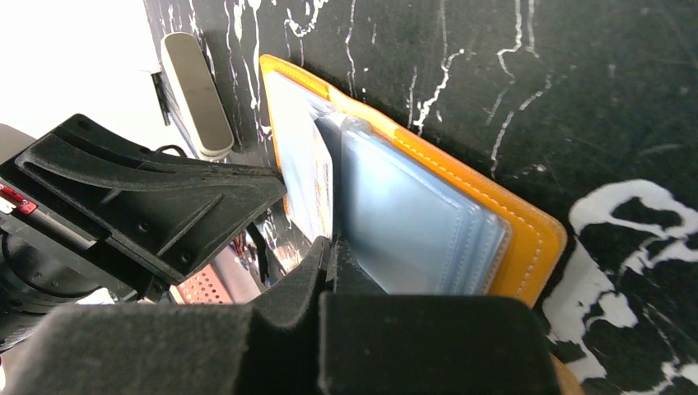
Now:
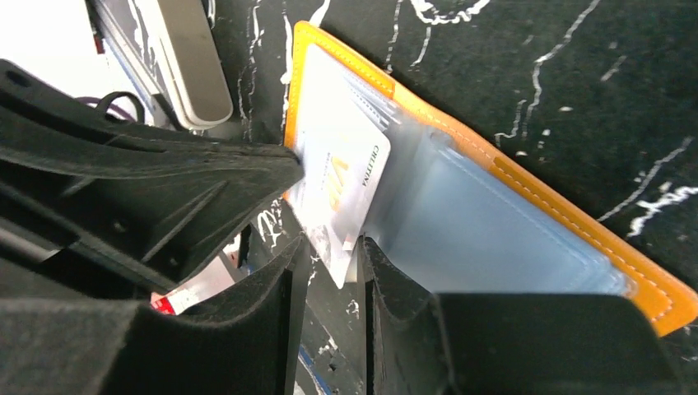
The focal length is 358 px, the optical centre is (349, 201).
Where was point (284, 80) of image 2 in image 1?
[252, 105]
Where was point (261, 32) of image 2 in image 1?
[235, 74]
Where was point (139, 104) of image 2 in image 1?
[183, 153]
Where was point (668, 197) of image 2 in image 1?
[425, 112]
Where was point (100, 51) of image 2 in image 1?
[167, 122]
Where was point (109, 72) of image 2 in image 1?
[174, 138]
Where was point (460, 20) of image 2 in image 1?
[311, 28]
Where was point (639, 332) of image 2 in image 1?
on the gripper
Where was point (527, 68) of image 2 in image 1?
[345, 48]
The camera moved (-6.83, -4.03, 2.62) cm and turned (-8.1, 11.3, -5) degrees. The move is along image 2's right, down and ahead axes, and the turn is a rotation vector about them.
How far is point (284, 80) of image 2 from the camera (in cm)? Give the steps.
Match in image 1: (252, 105)
Lens distortion: small
With the camera's turn undone = (252, 105) rotated by (8.1, -11.3, 5) degrees = (176, 25)
Parallax in x = 176 - 284 = -108 px
Pixels from centre = 176 - 349 = -173 px
Depth = (focal length * move right - pixels from centre * move ahead) / parallax = (358 * (-6.83) - (-173) * 2.62) / (-108) = (-2445.14 - (-453.26)) / (-108) = -1991.88 / (-108) = 18.4 cm
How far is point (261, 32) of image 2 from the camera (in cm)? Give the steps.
Match in image 1: (235, 74)
Lens distortion: small
With the camera's turn undone = (235, 74) rotated by (8.1, -11.3, 5) degrees = (156, -16)
Parallax in x = 156 - 261 = -105 px
Pixels from centre = 156 - 349 = -193 px
Depth = (focal length * move right - pixels from centre * move ahead) / parallax = (358 * (-6.83) - (-193) * 2.62) / (-105) = (-2445.14 - (-505.66)) / (-105) = -1939.48 / (-105) = 18.5 cm
